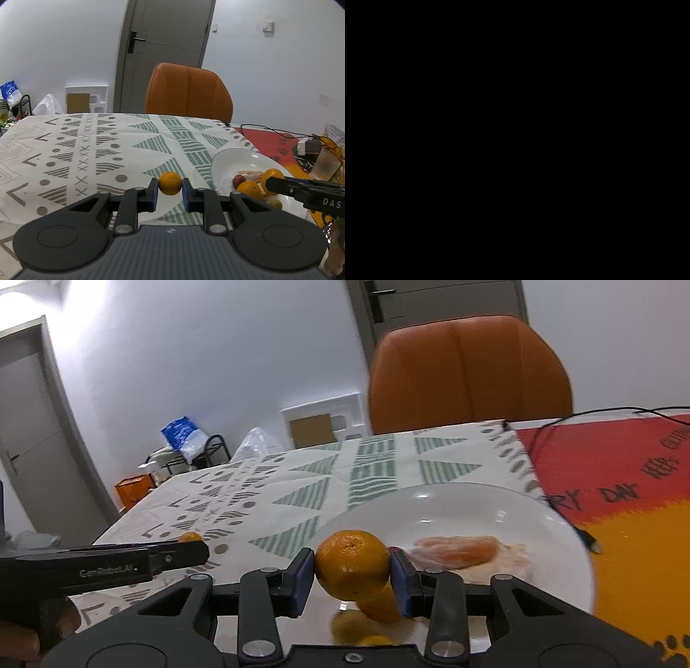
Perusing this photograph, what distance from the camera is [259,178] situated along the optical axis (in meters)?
0.268

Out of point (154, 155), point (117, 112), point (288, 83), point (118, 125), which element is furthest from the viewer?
point (117, 112)

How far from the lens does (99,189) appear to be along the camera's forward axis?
0.674 feet

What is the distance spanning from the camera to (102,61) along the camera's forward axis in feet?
4.192

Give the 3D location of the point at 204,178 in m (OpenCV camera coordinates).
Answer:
(0.058, 0.061, 0.275)

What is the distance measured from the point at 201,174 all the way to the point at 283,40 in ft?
3.269

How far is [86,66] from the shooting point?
1.250 m

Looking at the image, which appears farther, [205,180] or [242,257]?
[205,180]

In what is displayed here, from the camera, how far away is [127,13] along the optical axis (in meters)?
1.089

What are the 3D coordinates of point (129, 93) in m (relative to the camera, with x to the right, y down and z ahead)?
(-0.419, -0.509, 1.536)

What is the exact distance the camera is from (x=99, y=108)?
1.484m

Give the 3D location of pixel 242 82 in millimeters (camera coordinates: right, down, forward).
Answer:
(540, -466, 1074)

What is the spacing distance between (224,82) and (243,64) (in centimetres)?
26.5

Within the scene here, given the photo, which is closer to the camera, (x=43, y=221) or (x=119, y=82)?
(x=43, y=221)

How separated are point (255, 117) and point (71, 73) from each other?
1639 millimetres

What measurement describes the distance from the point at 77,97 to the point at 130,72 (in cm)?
57.4

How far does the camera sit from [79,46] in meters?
1.118

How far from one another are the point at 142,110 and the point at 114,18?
103.2 cm

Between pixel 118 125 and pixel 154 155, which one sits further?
pixel 118 125

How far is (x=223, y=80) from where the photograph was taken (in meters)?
1.290

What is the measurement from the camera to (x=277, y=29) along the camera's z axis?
0.649m

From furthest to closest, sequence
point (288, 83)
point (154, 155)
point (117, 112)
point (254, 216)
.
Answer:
point (117, 112), point (288, 83), point (154, 155), point (254, 216)

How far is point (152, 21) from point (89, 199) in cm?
164.7
